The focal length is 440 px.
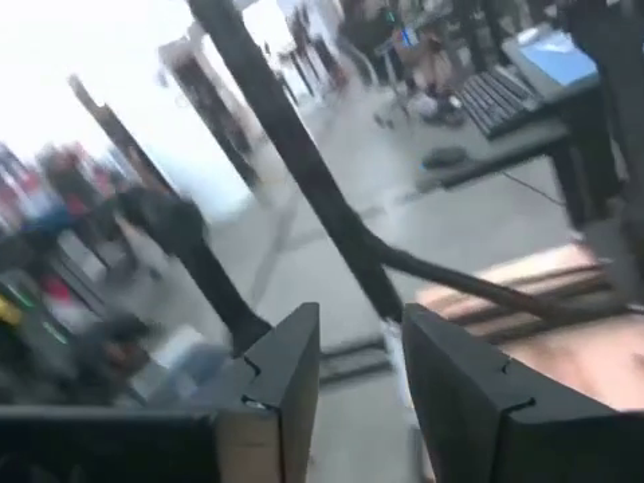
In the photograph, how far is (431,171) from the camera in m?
1.082

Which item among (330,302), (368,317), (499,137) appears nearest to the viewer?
(499,137)

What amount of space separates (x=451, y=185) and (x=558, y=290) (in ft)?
1.459

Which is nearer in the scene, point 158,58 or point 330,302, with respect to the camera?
point 330,302

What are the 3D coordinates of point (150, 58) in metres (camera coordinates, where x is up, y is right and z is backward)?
(1.720, -1.607, -4.057)

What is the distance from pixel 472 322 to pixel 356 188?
3039mm

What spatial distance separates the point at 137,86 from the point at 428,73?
2692 millimetres

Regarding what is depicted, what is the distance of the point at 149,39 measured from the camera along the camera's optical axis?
4.030 m

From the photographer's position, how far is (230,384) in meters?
0.065

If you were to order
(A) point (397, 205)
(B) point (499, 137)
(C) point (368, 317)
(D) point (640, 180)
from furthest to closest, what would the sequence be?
(A) point (397, 205)
(C) point (368, 317)
(B) point (499, 137)
(D) point (640, 180)

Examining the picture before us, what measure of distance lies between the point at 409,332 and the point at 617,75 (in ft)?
1.688

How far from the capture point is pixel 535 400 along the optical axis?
0.199 feet

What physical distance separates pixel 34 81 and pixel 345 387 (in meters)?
4.430

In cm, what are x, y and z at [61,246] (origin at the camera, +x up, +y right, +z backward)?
(-3.4, -190.3, -314.0)

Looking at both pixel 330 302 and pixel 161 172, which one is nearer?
pixel 330 302

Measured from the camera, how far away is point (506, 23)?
10.575ft

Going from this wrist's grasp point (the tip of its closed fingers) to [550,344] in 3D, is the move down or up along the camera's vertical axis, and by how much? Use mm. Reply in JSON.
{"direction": "down", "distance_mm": 128}

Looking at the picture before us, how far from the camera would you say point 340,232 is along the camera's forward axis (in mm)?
590

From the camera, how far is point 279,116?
0.517 metres

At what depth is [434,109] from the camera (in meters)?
1.351

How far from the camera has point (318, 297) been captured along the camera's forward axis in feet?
8.645

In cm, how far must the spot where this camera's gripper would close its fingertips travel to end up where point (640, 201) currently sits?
54.9

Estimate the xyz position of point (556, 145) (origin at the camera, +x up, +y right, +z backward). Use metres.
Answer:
(0.213, 0.519, -0.960)

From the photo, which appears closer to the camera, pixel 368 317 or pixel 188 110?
pixel 368 317

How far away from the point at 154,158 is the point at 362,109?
7.893ft

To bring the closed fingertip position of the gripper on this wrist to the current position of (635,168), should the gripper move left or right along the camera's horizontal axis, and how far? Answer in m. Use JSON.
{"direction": "right", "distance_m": 0.354}

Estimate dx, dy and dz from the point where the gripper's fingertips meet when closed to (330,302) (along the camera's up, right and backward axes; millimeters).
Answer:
(-334, 40, -2407)
